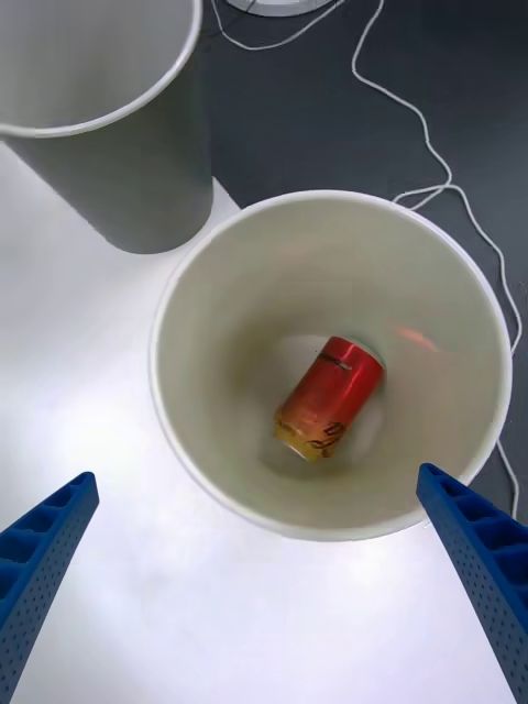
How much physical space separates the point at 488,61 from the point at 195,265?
71.8cm

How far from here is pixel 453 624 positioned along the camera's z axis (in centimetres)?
41.5

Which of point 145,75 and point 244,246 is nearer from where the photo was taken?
point 244,246

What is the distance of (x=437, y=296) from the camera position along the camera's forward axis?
300mm

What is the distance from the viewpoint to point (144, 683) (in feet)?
1.35

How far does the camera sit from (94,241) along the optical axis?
55.1 cm

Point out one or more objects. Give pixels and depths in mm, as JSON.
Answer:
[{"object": "green bin", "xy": [331, 507], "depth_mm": 282}, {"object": "can", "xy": [329, 398], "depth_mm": 408}]

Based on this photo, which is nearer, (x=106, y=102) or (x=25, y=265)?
(x=106, y=102)

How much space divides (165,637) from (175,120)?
0.48 m

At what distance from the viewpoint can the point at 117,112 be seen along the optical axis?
0.30 m

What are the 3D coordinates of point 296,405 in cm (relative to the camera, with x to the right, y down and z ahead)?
(3.5, 4.8, 41.6)

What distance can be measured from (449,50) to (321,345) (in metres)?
0.57

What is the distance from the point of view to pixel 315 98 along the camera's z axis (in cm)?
63.7

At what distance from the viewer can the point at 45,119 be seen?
1.307ft

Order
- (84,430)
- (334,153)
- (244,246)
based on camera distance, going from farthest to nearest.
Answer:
1. (334,153)
2. (84,430)
3. (244,246)

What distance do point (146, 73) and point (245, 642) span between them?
0.57m

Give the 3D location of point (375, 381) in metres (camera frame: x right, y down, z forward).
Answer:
(0.114, 0.025, 0.424)

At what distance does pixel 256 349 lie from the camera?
45.9cm
